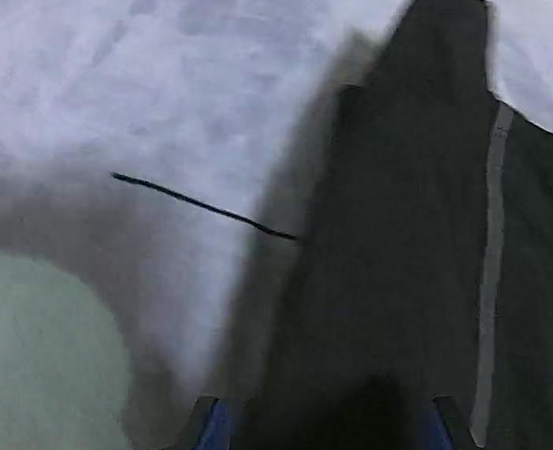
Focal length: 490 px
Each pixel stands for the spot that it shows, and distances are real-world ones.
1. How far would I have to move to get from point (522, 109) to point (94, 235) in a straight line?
27.9 cm
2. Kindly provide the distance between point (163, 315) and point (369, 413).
8.3 cm
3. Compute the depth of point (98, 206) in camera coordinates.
17.7 cm
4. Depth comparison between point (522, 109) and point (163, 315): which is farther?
point (522, 109)
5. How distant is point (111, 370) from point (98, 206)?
6.0 cm
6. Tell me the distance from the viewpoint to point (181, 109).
20.3 cm
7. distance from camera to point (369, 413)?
13.5 cm
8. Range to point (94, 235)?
17.3 cm
